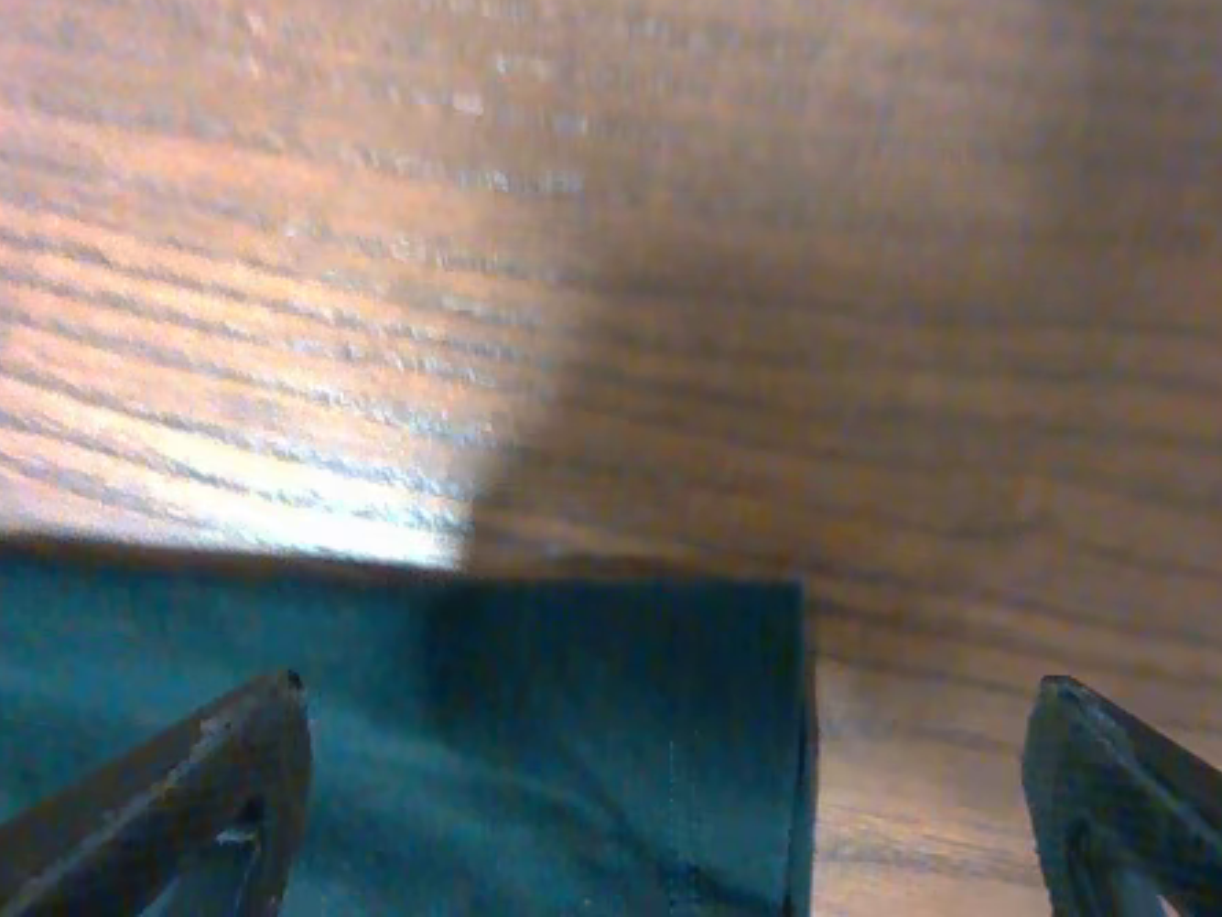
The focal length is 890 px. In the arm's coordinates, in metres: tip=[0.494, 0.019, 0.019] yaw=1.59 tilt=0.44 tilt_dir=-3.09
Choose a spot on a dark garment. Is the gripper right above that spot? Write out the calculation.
Dark garment: pixel (567, 737)
Going straight down, the gripper lands at: (668, 673)
Offset right in the picture ≈ -0.014 m
Offset up in the picture ≈ -0.010 m
Picture right, in the arm's axes = (cos(yaw), sin(yaw)) = (cos(1.59), sin(1.59)) = (-0.019, 1.000)
Picture up, in the arm's axes = (-sin(yaw), cos(yaw)) = (-1.000, -0.019)
Move = offset right × picture right + offset up × picture up = -0.014 × (-0.019, 1.000) + (-0.010) × (-1.000, -0.019) = (0.010, -0.014) m
Target = tip + move = (0.494, 0.019) + (0.010, -0.014) = (0.504, 0.005) m
Distance to move = √(0.010² + (-0.014)²) = 0.017 m
Lined up (within 0.02 m)? 0.017 < 0.02, so yes
